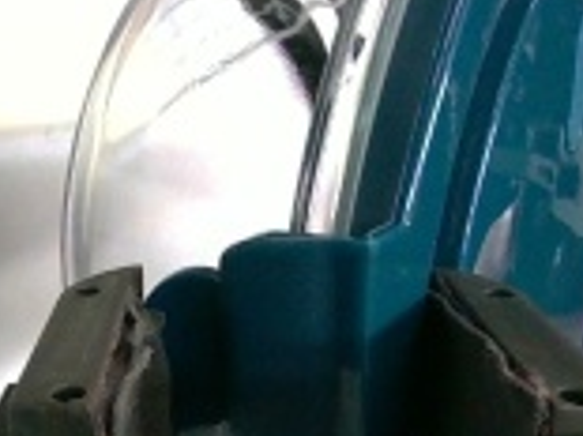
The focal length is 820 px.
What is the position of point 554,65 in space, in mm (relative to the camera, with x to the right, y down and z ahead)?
(54, -31, 179)

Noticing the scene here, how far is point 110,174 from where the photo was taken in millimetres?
165

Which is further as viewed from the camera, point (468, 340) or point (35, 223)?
point (35, 223)

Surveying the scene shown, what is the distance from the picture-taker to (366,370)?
3.82 inches

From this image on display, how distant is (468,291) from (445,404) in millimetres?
14

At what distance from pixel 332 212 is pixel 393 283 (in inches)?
0.49

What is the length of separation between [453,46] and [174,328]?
50 millimetres

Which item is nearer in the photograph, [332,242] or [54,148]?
[332,242]

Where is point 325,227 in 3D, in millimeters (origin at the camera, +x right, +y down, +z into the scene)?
(4, 1, 106)

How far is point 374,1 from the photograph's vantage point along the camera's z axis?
0.11 meters

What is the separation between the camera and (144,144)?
0.17m

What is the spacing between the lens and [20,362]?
0.29 metres

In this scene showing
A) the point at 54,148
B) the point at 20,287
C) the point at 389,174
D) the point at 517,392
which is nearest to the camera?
the point at 517,392

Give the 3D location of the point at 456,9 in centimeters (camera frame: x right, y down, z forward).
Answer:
(2.0, -2.6, 10.9)

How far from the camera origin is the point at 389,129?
10.5 cm

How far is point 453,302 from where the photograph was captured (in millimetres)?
103

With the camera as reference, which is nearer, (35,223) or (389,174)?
(389,174)

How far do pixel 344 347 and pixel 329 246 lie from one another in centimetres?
1.2

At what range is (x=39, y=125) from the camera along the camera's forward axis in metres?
0.33

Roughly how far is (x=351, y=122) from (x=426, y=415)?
39 millimetres

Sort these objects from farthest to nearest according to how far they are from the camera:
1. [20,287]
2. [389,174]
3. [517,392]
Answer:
[20,287] > [389,174] > [517,392]

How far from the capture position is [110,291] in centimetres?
10.0

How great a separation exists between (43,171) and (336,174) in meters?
0.26
